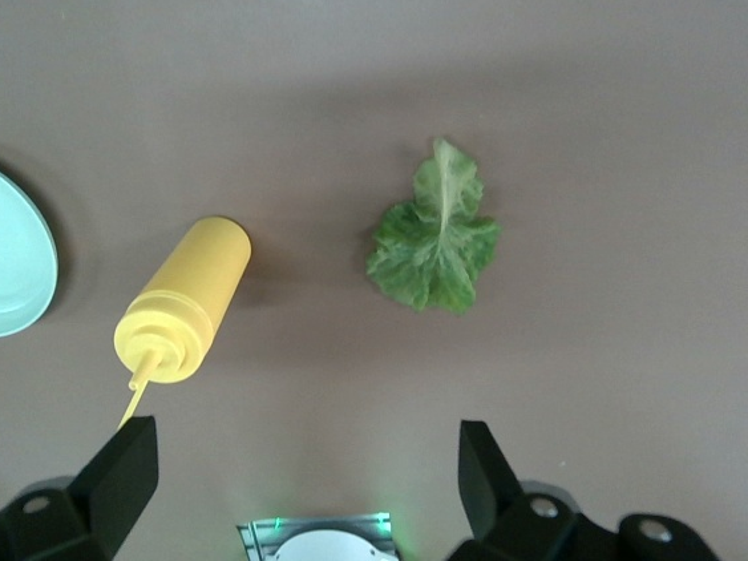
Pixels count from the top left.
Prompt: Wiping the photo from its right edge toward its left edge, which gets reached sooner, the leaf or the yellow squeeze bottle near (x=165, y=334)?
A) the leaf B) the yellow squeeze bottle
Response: A

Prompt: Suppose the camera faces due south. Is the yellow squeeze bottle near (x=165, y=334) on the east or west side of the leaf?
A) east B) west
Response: A

